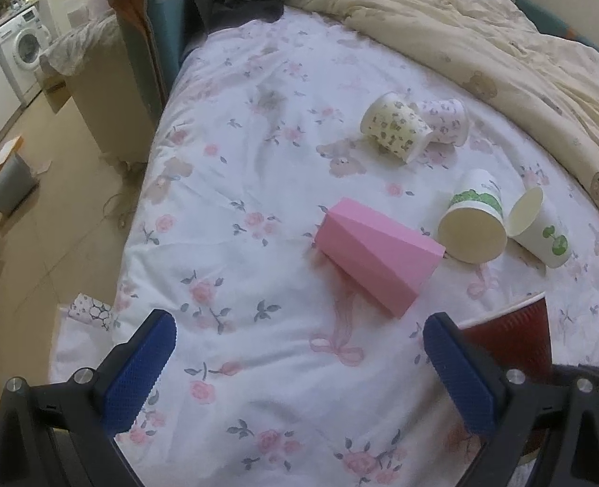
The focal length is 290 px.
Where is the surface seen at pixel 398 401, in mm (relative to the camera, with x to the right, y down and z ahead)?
(77, 124, 195)

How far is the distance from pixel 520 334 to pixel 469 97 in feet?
1.500

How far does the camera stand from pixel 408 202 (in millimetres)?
298

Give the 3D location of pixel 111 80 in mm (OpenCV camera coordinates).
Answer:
(-470, -400, 531)

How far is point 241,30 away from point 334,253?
0.553m

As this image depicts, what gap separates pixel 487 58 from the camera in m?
0.386

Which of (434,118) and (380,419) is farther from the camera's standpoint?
(434,118)

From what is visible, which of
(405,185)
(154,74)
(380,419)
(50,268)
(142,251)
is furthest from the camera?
(50,268)

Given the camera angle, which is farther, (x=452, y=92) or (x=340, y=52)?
(x=340, y=52)

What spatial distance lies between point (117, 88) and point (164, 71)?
0.311 metres

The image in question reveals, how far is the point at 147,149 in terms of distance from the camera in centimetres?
79.1

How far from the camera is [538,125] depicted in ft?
1.124

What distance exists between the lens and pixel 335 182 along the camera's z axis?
30.8 cm

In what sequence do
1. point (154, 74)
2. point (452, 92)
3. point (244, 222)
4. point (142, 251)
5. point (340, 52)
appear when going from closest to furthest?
point (142, 251)
point (244, 222)
point (154, 74)
point (452, 92)
point (340, 52)

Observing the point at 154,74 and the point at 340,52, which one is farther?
the point at 340,52

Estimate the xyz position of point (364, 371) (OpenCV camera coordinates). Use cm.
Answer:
(5.1, 10.1, 21.0)

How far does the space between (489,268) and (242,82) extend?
416 mm

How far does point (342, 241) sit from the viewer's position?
225 mm

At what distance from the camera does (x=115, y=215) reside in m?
0.858

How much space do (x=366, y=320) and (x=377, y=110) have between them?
0.755 feet

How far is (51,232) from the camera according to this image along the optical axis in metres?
0.827

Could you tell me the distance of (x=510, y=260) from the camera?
10.34 inches

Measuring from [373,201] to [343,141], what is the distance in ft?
0.318
